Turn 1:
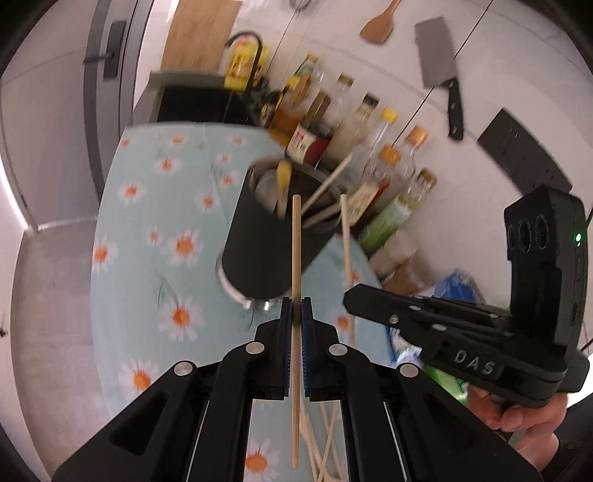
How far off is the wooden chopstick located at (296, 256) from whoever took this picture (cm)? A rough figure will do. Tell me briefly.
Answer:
Its depth is about 14 cm.
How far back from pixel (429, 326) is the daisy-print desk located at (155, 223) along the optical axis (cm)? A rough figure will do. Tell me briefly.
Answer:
About 21 cm.
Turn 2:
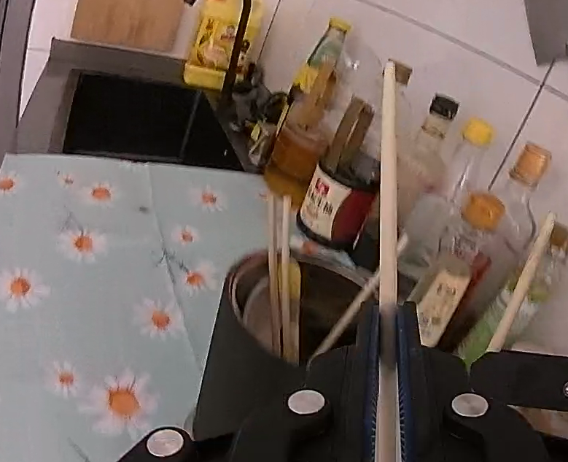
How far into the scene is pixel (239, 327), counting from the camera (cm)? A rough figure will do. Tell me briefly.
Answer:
Around 22 cm.
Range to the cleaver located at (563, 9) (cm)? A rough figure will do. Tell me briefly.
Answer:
It's 36 cm away.
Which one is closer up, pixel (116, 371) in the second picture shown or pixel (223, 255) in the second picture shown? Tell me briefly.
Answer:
Pretty sure it's pixel (116, 371) in the second picture shown.
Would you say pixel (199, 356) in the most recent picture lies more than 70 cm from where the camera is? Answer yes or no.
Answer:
no
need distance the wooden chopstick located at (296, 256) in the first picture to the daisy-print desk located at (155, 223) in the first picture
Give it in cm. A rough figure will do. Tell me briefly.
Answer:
The distance is about 28 cm.
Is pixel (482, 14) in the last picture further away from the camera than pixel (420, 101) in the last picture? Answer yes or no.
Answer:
no
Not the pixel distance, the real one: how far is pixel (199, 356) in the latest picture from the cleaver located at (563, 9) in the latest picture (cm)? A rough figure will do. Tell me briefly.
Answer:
They're about 50 cm apart.
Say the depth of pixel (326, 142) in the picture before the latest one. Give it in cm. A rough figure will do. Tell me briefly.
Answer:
Looks like 49 cm.
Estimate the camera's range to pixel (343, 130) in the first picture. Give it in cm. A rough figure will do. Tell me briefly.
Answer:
Depth: 44 cm.
